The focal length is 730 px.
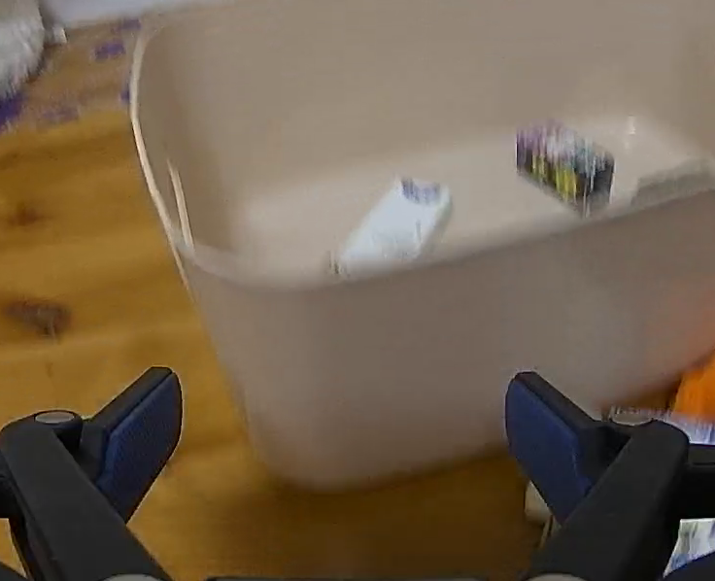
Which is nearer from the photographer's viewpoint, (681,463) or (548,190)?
(681,463)

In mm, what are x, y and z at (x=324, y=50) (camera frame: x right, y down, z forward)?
(-16, -117, 342)

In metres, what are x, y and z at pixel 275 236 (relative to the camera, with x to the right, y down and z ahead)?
(-0.042, -0.027, 0.369)

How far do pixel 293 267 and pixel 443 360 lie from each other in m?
0.159

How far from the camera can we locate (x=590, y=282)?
199mm

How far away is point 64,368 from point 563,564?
28.7 cm

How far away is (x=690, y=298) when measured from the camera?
22.8cm

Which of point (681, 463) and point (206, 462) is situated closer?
point (681, 463)

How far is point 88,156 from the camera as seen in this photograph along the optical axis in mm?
443

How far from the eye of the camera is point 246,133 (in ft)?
1.162

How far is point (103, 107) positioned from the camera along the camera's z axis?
1.609ft

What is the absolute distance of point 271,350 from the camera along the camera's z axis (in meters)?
0.191

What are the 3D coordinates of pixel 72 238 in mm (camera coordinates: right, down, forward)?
(-158, -26, 380)

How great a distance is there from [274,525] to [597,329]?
0.130m

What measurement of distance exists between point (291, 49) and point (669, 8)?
214mm

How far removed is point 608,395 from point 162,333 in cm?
19.4

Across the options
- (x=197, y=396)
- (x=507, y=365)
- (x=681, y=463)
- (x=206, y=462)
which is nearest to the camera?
(x=681, y=463)

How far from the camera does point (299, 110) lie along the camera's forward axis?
0.358 metres

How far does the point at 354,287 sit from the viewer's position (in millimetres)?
173

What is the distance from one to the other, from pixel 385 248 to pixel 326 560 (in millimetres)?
148

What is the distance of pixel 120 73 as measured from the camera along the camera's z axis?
533mm

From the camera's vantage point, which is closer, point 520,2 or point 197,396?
point 197,396

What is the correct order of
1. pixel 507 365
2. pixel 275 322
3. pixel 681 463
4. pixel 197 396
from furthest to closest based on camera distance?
pixel 197 396 > pixel 507 365 > pixel 275 322 > pixel 681 463
